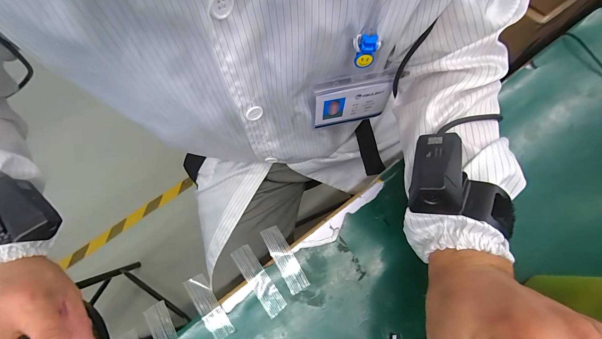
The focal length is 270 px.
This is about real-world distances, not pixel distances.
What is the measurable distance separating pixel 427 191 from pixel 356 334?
0.537 feet

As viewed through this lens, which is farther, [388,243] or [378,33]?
[388,243]

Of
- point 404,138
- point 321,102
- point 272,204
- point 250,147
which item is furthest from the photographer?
point 272,204

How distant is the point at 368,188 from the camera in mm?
306

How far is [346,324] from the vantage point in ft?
0.846

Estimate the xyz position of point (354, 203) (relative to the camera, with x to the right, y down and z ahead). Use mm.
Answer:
(60, 39, 303)

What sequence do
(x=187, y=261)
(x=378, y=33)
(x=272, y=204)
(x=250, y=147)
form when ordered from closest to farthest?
(x=378, y=33)
(x=250, y=147)
(x=272, y=204)
(x=187, y=261)

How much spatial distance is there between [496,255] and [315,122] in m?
0.227

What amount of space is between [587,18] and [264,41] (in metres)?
0.490

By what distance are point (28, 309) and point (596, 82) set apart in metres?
0.674

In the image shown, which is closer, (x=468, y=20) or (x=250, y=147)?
(x=468, y=20)

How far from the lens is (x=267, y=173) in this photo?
472 millimetres

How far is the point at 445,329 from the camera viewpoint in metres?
0.154

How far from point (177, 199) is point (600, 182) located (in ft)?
3.835

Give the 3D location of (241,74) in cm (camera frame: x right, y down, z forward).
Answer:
(-5.5, -8.8, 25.0)

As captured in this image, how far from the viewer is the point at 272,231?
0.286 metres

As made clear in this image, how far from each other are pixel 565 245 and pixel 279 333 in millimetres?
390

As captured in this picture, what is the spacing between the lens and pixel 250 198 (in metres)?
0.466

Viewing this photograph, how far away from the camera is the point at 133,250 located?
1.003m

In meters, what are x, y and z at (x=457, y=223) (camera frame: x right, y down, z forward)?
(0.115, 0.040, 0.197)

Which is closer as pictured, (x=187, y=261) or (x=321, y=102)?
(x=321, y=102)

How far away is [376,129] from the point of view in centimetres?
51.5

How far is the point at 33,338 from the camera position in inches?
8.58
